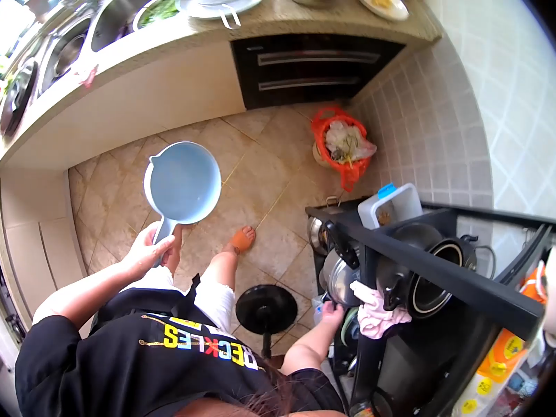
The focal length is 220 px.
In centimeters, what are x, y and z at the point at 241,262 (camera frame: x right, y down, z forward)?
(-21.8, 32.3, 124.5)

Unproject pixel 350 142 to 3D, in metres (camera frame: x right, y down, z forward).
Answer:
(0.327, -0.289, 0.891)

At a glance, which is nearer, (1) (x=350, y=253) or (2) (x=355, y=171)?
(1) (x=350, y=253)

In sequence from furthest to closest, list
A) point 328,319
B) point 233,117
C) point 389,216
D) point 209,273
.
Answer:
point 233,117
point 389,216
point 209,273
point 328,319

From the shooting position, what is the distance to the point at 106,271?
27.7 centimetres

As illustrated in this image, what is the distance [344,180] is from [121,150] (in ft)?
4.504

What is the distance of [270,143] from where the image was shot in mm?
1179

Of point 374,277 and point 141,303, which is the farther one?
point 374,277

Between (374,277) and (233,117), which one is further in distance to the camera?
(233,117)

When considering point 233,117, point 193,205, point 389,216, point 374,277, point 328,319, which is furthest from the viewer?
point 233,117

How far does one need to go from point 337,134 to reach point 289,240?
0.654m

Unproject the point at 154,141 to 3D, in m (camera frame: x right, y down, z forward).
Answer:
(-0.758, -0.414, 1.125)

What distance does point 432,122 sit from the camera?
59.6cm

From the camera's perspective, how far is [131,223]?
119.5cm

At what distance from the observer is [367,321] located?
52.0cm

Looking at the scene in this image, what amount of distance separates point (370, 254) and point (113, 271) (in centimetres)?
56.6

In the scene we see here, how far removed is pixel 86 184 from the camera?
1081mm

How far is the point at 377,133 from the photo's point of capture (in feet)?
3.153

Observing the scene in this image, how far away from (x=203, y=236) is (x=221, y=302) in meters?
0.698

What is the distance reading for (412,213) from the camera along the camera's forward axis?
0.721 m

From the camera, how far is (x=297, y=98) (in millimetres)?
1147

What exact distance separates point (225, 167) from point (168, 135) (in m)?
0.432

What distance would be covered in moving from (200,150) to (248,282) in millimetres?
1020
